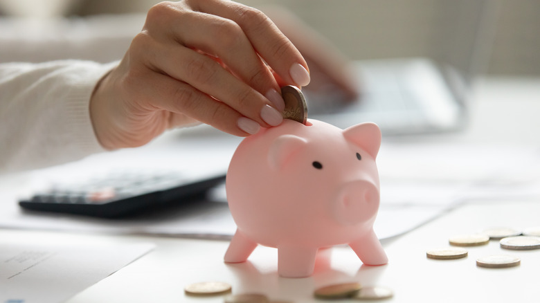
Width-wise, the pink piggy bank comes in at 0.08 m.
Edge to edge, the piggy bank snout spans 0.03 m.
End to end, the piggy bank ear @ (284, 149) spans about 0.02 m.
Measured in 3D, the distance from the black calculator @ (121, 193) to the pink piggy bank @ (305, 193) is 0.22 m.
